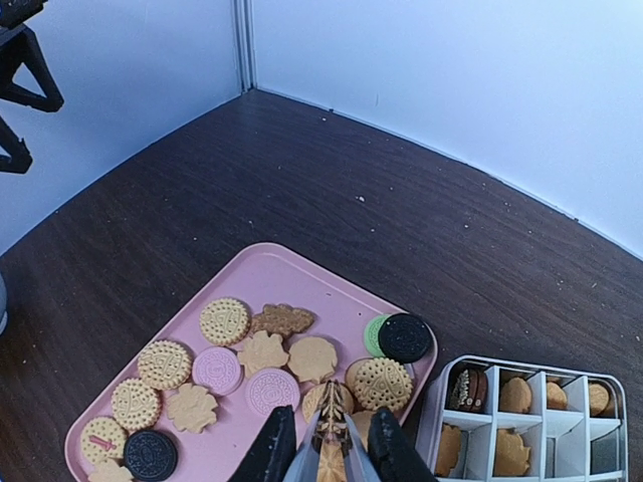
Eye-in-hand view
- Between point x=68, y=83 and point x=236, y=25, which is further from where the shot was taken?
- point x=236, y=25
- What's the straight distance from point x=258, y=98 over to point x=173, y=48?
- 198 mm
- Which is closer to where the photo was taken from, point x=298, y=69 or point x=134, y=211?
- point x=134, y=211
